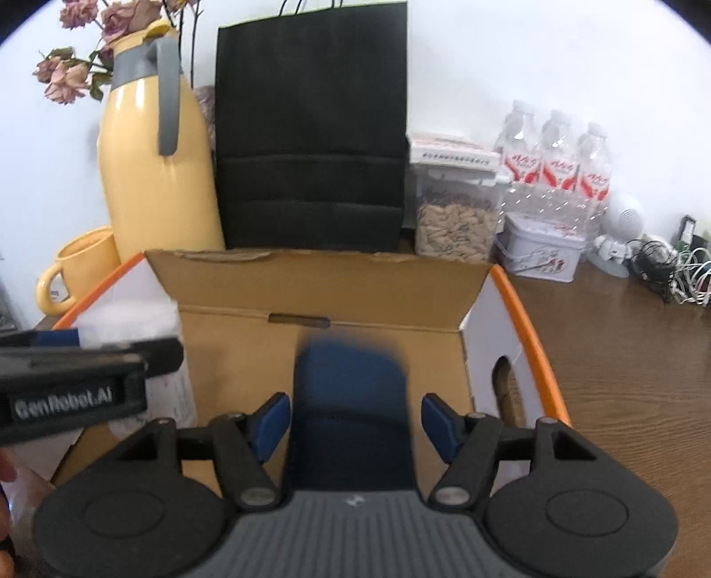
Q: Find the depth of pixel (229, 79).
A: About 32.2 cm.
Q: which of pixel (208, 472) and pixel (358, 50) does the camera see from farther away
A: Pixel (358, 50).
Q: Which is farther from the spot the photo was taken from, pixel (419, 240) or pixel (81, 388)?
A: Pixel (419, 240).
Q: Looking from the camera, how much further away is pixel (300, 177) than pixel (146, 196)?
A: About 11.3 cm.
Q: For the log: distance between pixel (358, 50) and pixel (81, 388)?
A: About 39.7 cm.
